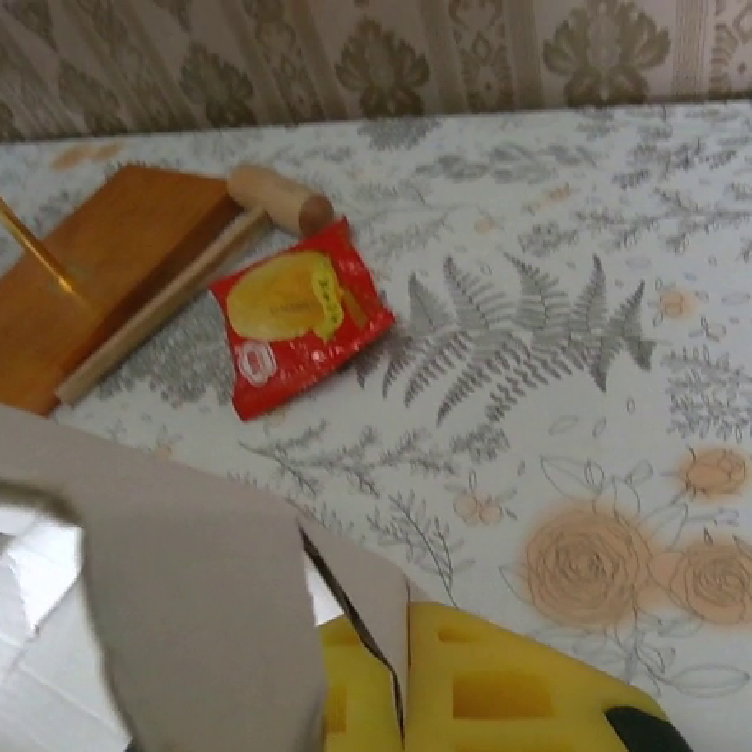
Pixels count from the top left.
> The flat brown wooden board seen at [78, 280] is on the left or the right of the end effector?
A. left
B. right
A. left
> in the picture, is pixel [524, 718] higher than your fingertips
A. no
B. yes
A. no
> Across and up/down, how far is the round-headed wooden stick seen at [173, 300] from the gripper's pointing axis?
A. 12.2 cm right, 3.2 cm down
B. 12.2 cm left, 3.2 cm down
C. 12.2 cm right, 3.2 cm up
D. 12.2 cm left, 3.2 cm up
B. 12.2 cm left, 3.2 cm down
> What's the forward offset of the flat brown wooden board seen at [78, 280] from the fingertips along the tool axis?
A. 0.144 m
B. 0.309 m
B. 0.309 m
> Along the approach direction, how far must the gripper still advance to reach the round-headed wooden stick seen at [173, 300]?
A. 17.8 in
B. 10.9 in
B. 10.9 in
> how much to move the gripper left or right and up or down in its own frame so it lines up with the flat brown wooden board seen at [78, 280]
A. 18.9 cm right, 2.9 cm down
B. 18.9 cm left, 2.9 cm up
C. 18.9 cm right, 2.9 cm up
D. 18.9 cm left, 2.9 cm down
D. 18.9 cm left, 2.9 cm down
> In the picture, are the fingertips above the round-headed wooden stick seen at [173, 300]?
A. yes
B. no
B. no
